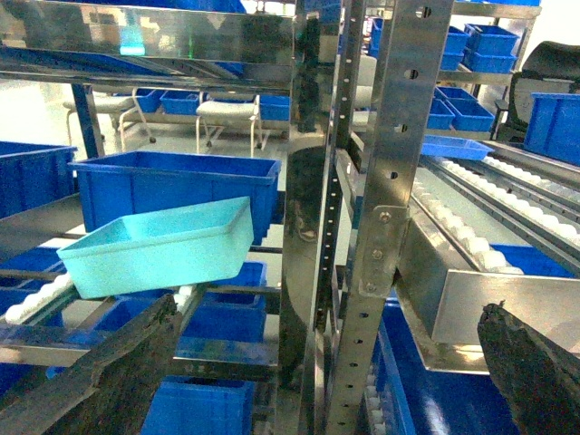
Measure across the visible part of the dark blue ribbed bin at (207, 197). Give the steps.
Physical size ≈ 47.0 cm
Edges: (80, 187), (276, 203)
Size in the image = √((276 − 80)² + (203 − 187)²) = 197 px
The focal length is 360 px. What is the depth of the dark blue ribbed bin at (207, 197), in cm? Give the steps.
Depth = focal length × physical size ÷ size in the image = 360 × 47.0 ÷ 197 = 85.9 cm
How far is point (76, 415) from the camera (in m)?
0.060
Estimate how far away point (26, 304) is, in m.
0.579
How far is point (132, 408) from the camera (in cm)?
7.7
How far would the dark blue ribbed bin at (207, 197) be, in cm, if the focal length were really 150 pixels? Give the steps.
Depth = focal length × physical size ÷ size in the image = 150 × 47.0 ÷ 197 = 35.8 cm
